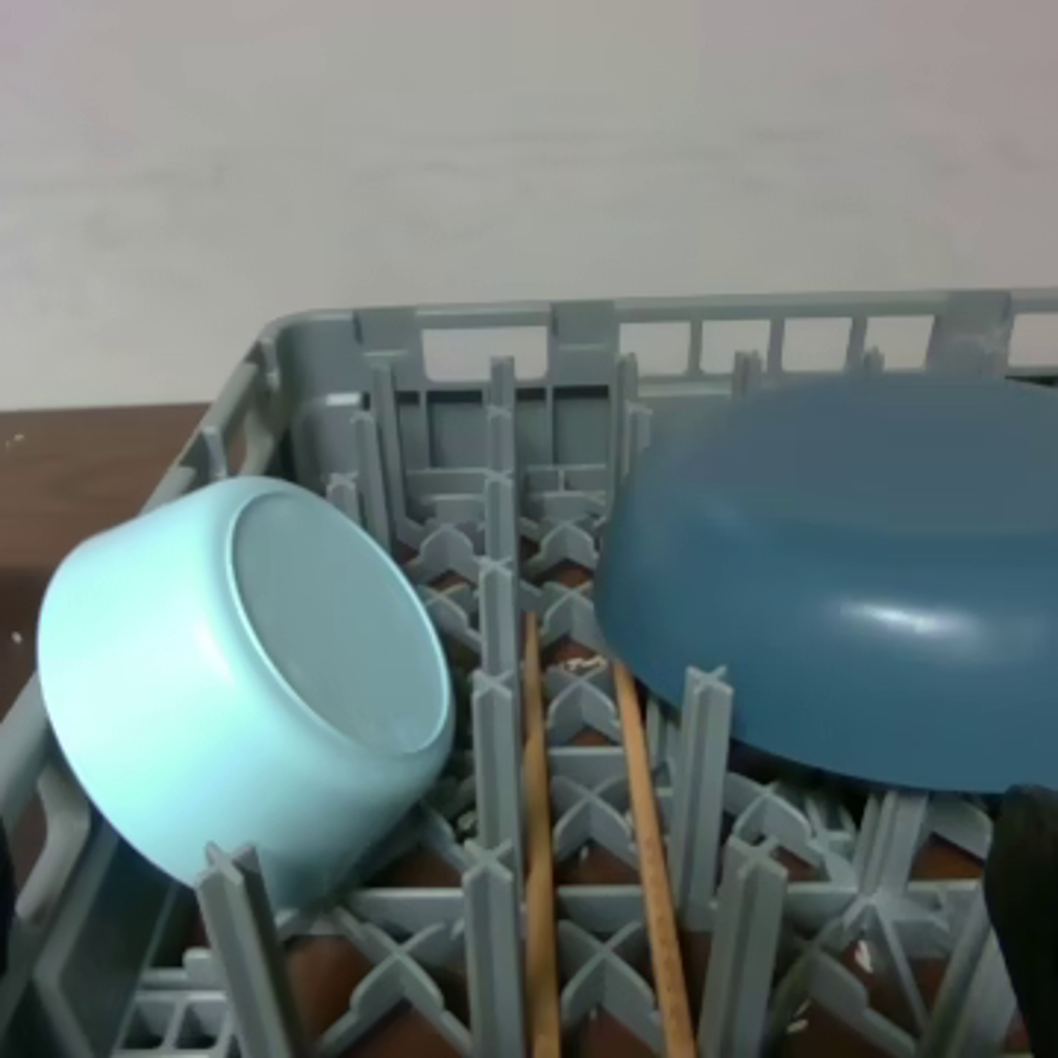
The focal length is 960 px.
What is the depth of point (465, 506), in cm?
46.0
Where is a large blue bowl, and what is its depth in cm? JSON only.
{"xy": [959, 562], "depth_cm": 23.6}
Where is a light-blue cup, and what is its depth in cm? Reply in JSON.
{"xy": [248, 689], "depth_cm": 21.6}
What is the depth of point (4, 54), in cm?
52.5
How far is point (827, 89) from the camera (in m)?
0.542
